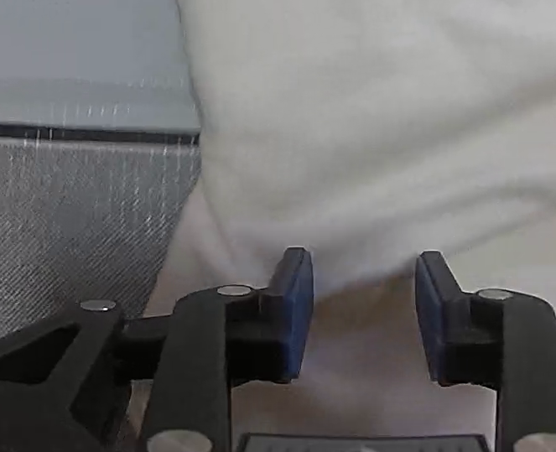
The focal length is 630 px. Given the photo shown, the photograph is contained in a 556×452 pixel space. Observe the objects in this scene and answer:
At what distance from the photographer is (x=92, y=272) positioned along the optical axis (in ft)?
0.61

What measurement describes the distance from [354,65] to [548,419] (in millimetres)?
125

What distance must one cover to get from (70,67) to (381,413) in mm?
142

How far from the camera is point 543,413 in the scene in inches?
2.69

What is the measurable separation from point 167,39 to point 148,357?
0.413 feet

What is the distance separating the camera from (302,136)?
0.17 metres

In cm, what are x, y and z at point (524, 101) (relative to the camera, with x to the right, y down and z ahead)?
(7.4, -3.6, 17.5)

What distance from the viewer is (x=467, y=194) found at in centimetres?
17.2

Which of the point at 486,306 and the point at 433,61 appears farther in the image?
the point at 433,61

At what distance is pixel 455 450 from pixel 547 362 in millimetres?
25

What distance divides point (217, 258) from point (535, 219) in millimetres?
96

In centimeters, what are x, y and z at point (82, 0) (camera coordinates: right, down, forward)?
(-6.7, -7.2, 19.1)

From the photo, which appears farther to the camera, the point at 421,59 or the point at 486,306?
the point at 421,59

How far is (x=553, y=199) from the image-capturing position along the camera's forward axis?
0.587ft

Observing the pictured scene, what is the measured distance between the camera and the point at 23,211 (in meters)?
0.18

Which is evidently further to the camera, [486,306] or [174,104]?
[174,104]

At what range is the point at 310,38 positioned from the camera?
0.562ft

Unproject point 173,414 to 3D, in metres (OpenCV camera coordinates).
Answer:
(-0.013, 0.023, 0.073)

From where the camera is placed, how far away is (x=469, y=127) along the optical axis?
6.81 inches

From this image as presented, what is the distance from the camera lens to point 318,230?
0.557 ft

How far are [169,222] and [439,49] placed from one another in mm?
95
